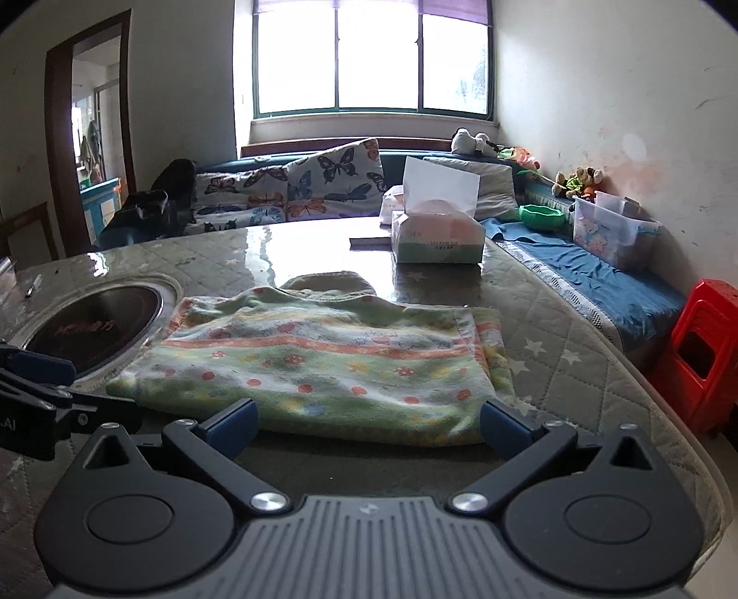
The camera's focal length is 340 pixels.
pixel (410, 440) depth (from camera) (m): 0.2
pixel (310, 278) depth (from camera) (m): 0.4
pixel (210, 154) depth (from camera) (m): 1.9
pixel (370, 184) depth (from camera) (m): 1.9
pixel (288, 133) depth (from camera) (m): 2.4
pixel (645, 211) depth (from camera) (m): 1.2
